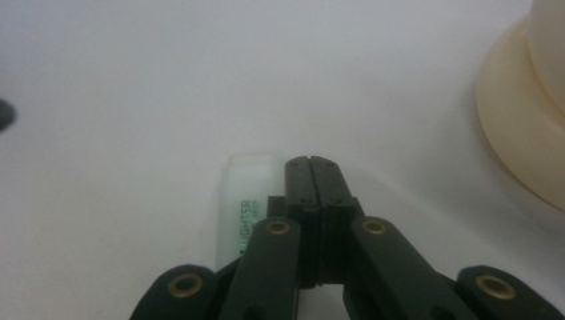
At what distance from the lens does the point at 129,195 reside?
12.9 cm

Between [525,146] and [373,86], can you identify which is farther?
[373,86]

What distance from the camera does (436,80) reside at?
5.71 inches

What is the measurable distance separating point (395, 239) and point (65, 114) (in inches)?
6.63

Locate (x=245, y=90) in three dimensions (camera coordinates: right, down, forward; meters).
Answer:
(-0.019, -0.036, 0.150)

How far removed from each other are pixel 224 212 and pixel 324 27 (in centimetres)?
12.0

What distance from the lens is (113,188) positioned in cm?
13.1

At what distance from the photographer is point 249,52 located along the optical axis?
0.527 feet

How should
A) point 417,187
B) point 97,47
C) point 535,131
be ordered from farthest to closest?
point 97,47 > point 417,187 > point 535,131

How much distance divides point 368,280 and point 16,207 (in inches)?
6.10

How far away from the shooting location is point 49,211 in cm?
12.8

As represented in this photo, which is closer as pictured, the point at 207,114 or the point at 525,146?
the point at 525,146

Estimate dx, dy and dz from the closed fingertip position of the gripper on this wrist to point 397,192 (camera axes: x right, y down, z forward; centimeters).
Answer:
(4.0, 0.7, 1.0)

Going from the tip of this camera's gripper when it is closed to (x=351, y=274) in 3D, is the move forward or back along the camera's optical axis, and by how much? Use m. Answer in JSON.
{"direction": "back", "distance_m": 0.041}

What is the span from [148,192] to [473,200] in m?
0.139

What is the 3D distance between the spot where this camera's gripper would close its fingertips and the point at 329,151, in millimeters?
26

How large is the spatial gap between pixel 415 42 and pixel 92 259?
187mm

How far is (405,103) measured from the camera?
0.461 ft

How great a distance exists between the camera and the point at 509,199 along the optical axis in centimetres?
11.8

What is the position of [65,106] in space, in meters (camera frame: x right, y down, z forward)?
(-0.115, -0.029, 0.153)

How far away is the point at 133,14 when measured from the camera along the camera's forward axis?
0.180 metres

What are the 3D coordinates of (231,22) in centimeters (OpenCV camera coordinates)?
(-3.0, -8.2, 17.2)

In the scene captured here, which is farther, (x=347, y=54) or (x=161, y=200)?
(x=347, y=54)

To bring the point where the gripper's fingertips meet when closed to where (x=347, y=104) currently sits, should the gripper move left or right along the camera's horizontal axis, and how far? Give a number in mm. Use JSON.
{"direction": "right", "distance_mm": 23}

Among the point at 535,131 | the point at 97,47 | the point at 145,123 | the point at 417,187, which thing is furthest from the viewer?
the point at 97,47

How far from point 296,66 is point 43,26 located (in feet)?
0.535

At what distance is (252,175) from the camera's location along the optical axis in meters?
0.103
